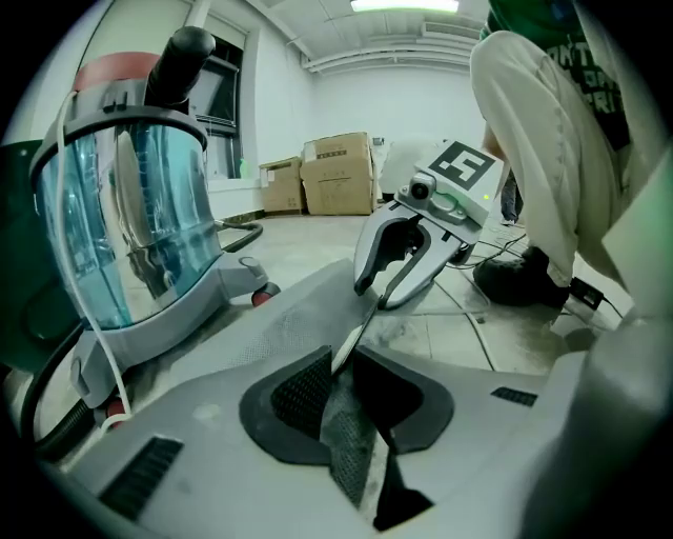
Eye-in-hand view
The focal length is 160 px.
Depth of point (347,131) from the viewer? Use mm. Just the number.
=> 2112
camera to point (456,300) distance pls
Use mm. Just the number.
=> 254
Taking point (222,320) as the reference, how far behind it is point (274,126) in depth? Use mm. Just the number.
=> 1186
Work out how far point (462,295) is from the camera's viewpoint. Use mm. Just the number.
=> 265
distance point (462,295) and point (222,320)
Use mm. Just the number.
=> 454
